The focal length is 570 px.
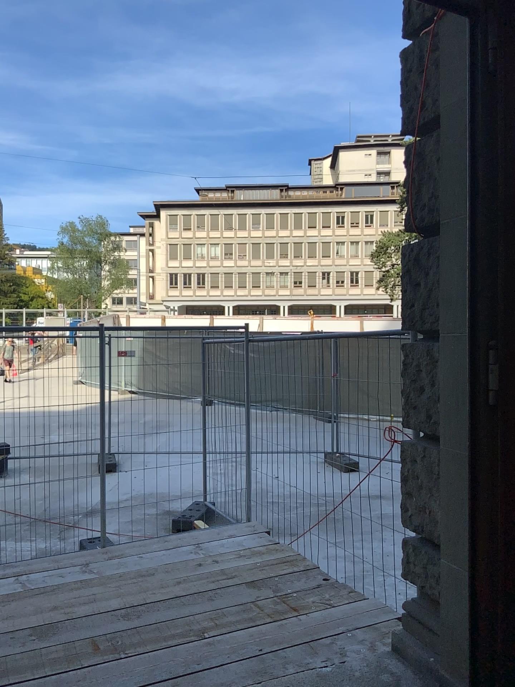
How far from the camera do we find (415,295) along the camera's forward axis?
282 cm

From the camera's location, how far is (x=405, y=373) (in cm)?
292

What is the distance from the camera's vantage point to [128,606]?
345 centimetres

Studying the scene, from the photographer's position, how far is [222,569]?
13.1 feet

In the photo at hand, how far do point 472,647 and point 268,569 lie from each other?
2.05m

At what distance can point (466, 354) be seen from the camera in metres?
2.09

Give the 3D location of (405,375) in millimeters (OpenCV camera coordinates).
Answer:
(760, 203, 2922)

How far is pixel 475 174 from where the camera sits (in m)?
2.10

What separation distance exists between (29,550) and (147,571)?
1.08 metres

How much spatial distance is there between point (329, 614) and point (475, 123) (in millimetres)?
2713

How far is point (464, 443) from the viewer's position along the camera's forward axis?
2123 millimetres

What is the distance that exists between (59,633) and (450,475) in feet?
7.61

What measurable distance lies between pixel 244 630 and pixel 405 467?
4.25 ft

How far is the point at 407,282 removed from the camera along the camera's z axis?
2879 mm

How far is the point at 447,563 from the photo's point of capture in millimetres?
2410

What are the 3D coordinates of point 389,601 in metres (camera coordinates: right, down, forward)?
(1.01, 2.02, 4.34)

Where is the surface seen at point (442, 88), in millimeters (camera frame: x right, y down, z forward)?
(826, -1097, 2533)
